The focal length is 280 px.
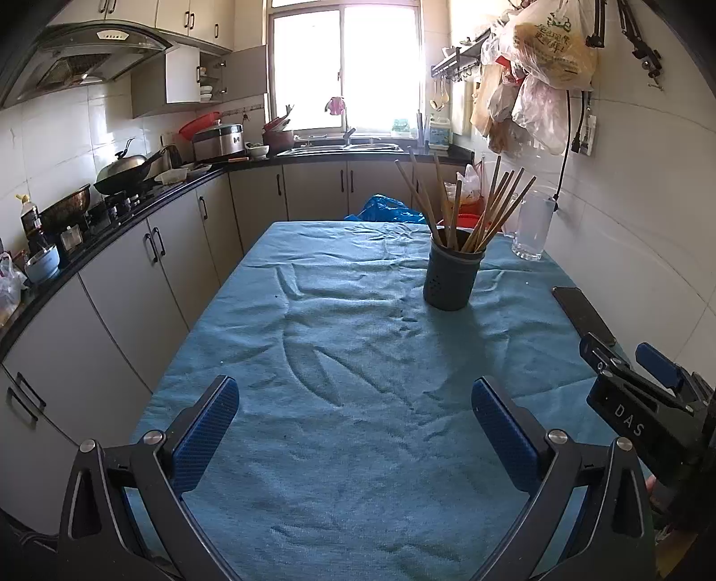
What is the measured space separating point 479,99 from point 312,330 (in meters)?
1.28

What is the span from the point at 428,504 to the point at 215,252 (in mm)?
1552

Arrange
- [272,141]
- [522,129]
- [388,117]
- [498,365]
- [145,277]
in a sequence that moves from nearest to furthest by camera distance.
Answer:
[498,365] < [522,129] < [145,277] < [272,141] < [388,117]

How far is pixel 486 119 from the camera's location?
0.87 m

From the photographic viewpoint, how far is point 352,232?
24.80 inches

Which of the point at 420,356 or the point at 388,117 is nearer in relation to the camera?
the point at 420,356

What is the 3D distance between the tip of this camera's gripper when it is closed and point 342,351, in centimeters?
21.1

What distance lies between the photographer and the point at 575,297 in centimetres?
41.1

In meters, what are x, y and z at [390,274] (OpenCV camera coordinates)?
(0.060, -0.041, 0.482)

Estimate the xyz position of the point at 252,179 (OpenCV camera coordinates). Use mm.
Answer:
(-618, -706, 1449)

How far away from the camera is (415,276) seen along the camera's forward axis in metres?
0.47

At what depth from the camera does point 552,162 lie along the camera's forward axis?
24.97 inches

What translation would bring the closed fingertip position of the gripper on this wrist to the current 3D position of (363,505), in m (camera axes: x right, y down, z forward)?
(0.007, 0.142, 0.056)

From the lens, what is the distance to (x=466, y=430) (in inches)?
9.59

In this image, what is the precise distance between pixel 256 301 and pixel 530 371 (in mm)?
411

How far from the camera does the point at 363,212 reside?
105.9 cm

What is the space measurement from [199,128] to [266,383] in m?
1.92

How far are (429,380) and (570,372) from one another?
0.708 feet

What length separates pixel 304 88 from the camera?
161.1 cm

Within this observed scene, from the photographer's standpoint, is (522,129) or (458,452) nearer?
(458,452)

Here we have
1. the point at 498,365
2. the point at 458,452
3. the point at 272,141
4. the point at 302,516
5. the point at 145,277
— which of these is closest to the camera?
the point at 302,516

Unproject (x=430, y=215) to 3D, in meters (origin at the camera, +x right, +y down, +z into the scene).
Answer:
(0.100, -0.110, 0.348)

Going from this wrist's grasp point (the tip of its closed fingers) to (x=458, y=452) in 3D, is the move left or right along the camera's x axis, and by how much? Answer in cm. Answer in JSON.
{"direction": "right", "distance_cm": 10.0}

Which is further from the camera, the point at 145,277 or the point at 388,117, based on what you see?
the point at 388,117

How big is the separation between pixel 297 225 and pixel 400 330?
424mm

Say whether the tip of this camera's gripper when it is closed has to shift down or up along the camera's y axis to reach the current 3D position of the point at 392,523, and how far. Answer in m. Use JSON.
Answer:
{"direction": "down", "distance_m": 0.153}

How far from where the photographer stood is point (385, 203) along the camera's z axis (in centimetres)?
103.5
